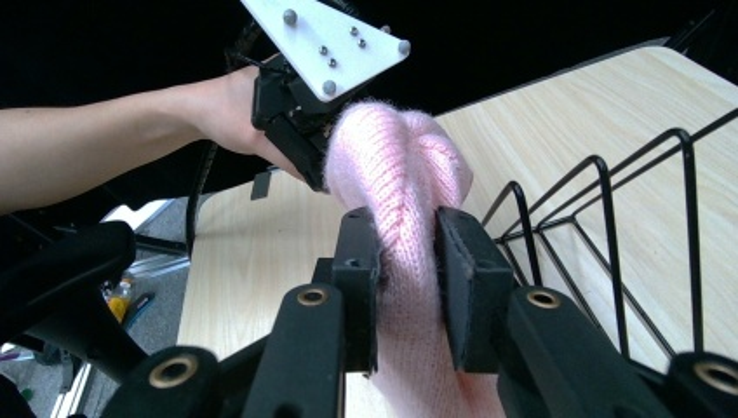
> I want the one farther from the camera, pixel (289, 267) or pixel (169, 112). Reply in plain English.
Of the two, pixel (289, 267) and pixel (169, 112), the farther is pixel (289, 267).
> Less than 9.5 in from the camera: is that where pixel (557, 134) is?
no
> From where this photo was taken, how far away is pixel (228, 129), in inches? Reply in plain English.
Pixel (228, 129) is at a depth of 10.5 in.
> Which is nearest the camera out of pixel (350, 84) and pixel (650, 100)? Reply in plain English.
Between pixel (350, 84) and pixel (650, 100), the one more in the foreground is pixel (350, 84).
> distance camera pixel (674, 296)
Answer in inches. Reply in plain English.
The distance from the camera to pixel (674, 296) is 10.6 in.
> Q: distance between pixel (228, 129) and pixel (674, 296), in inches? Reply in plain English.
The 3D distance between pixel (228, 129) and pixel (674, 296) comes to 13.3 in.
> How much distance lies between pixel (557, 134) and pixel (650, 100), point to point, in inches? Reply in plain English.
Pixel (650, 100) lies at a distance from pixel (557, 134) of about 4.1 in.
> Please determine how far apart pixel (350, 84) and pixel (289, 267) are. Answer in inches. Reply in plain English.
Measured point to point, pixel (350, 84) and pixel (289, 267) are 9.4 in apart.
